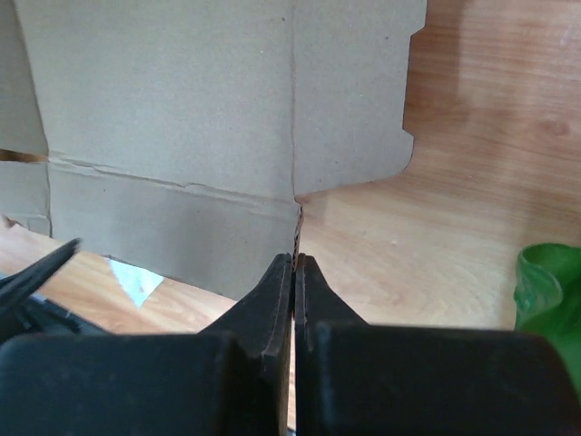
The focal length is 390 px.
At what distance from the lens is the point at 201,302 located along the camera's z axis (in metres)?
0.28

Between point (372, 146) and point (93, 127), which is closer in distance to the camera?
point (372, 146)

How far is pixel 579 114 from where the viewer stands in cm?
12.2

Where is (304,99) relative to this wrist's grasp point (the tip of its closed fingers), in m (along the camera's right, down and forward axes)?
(0.010, -0.063, 0.001)

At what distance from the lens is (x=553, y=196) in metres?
0.14

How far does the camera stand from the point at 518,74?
125mm

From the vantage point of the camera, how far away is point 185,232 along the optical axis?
195mm

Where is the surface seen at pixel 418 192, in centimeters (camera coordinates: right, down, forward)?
(5.3, -1.1, 16.1)

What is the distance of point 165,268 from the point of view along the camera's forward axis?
0.673 feet

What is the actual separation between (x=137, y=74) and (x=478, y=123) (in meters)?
0.15

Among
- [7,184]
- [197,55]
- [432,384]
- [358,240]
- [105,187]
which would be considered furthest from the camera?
[7,184]

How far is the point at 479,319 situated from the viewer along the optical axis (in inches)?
6.93

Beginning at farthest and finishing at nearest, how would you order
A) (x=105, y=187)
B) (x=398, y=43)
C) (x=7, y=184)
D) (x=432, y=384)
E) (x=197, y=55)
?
(x=7, y=184), (x=105, y=187), (x=197, y=55), (x=398, y=43), (x=432, y=384)

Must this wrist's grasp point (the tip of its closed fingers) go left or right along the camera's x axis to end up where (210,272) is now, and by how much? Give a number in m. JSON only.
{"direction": "left", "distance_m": 0.035}

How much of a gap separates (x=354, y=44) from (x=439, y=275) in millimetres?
105

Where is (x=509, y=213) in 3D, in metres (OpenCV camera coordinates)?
(0.084, -0.002, 0.147)

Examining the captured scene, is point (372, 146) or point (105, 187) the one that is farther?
point (105, 187)

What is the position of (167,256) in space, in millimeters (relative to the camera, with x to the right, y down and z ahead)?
(-64, 20, 203)

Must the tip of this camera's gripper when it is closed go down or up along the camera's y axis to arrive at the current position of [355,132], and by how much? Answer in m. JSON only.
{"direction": "up", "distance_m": 0.050}

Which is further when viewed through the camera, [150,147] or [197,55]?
[150,147]

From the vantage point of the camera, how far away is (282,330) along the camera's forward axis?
8.0 cm

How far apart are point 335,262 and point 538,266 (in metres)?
0.10

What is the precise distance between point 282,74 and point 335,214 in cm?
6.9

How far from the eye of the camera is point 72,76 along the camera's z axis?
195 millimetres

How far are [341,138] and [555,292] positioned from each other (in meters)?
0.09

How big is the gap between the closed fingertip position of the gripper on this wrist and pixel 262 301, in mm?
54

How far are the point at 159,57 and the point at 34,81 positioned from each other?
0.280 ft
